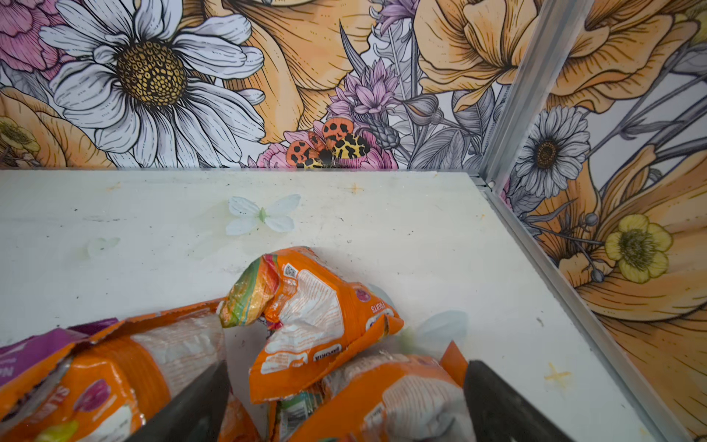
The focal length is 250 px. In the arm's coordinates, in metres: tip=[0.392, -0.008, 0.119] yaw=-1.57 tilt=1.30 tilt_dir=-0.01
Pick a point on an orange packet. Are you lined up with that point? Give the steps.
Orange packet: at (325, 316)
Going straight down, the gripper lands at: (343, 410)
Gap right in the image ≈ -0.012 m
Gap up in the image ≈ 0.055 m
Image right, in the arm's axes = (cos(yaw), sin(yaw)) = (cos(-1.57), sin(-1.57)) = (0.001, -1.000)
Image up, in the arm's axes = (-sin(yaw), cos(yaw)) = (1.000, 0.001)
Move = gap right * image right + gap up * image up = -0.012 * (0.001, -1.000) + 0.055 * (1.000, 0.001) = (0.055, 0.012) m
Target = tip + move = (0.392, -0.008) + (0.055, 0.012) = (0.447, 0.004) m
Distance to move = sqrt(0.055^2 + 0.012^2) = 0.056 m
Lined up (within 0.02 m)? 0.056 >= 0.02, so no
